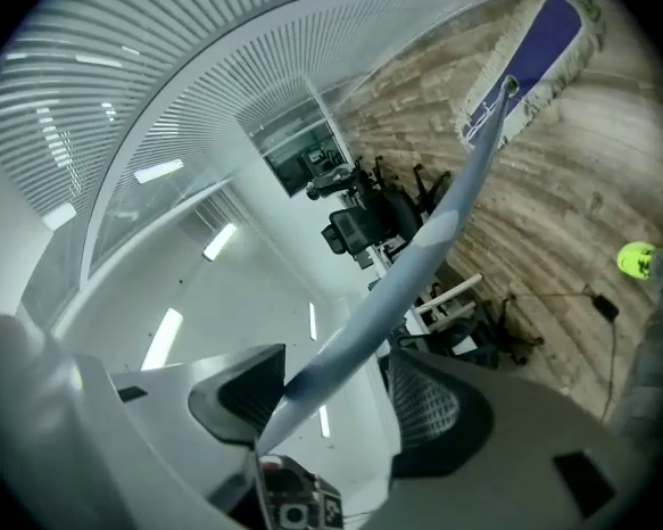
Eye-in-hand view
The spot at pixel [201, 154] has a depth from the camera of 0.98 m.
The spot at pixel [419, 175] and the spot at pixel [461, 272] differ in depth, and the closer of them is the spot at pixel [419, 175].
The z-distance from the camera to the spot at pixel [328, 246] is 5.36 m.
